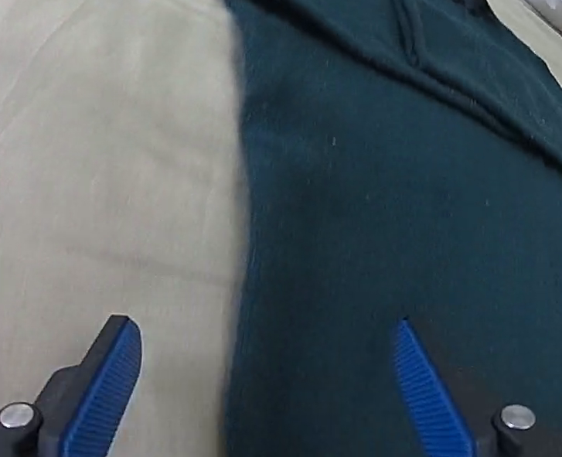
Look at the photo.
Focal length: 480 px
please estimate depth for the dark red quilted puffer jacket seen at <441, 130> not found
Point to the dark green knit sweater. <426, 219>
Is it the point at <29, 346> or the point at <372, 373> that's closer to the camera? the point at <29, 346>
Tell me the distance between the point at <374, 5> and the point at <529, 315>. 22 centimetres
